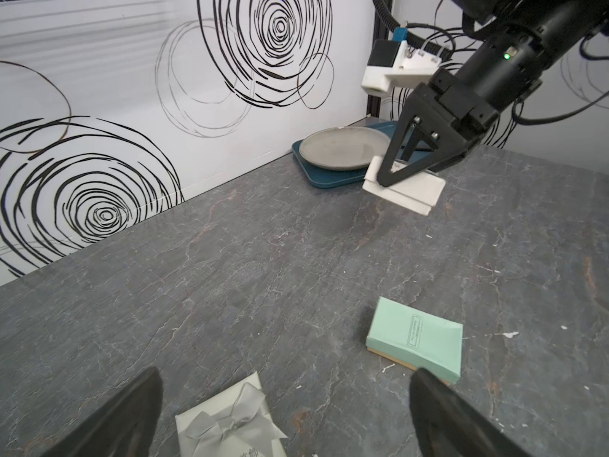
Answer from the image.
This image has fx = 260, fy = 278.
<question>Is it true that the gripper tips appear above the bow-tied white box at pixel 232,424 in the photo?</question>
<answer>yes</answer>
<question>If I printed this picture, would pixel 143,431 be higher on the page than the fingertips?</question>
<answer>no</answer>
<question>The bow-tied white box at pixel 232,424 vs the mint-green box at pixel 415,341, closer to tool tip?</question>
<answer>bow-tied white box</answer>
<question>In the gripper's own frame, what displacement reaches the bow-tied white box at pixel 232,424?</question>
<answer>left by 0.043 m / down by 0.129 m / forward by 0.052 m</answer>
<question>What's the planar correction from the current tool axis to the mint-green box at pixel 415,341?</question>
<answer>right by 0.123 m / down by 0.112 m</answer>
